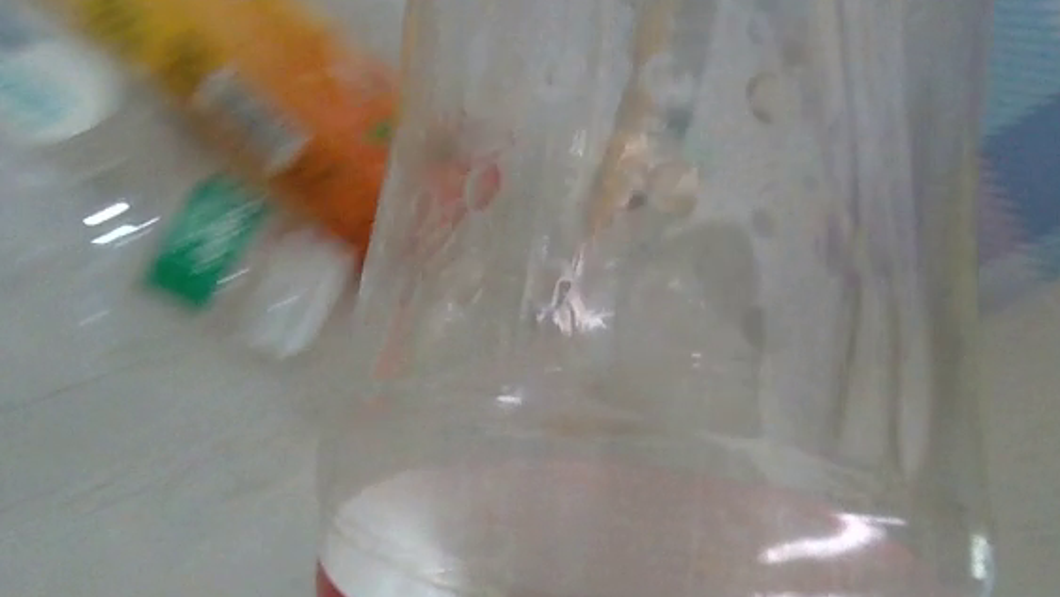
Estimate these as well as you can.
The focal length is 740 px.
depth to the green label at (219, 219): 0.21 m
